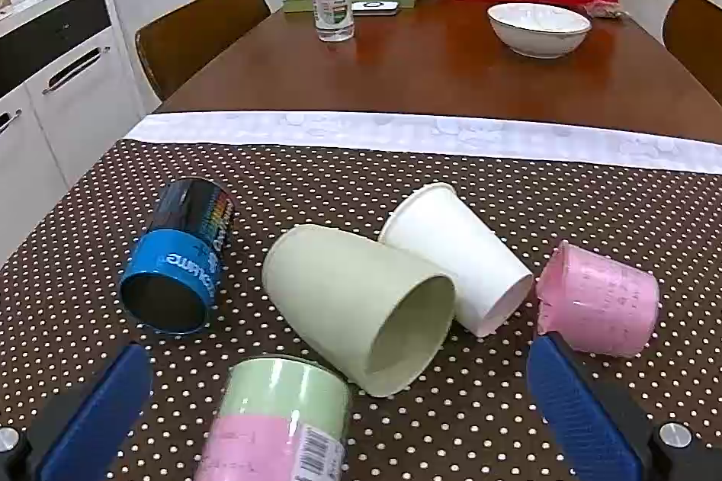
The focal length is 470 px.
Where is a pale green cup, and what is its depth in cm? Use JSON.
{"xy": [360, 320], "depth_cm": 23.4}
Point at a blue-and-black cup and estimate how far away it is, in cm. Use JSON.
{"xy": [181, 267], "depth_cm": 29.5}
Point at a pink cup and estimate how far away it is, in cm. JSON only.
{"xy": [600, 301], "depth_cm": 24.0}
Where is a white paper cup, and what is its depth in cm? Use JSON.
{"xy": [459, 255], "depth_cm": 28.0}
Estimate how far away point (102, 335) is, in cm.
32.4
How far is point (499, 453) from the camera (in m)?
0.230
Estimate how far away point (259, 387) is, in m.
0.211
